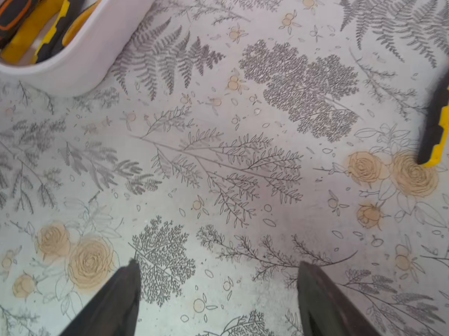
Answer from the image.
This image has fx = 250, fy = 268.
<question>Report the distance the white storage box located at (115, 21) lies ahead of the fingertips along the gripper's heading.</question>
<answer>0.202 metres</answer>
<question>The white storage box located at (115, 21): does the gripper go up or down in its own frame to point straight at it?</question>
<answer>Up</answer>
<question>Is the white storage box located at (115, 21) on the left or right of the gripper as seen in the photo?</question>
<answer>Left</answer>
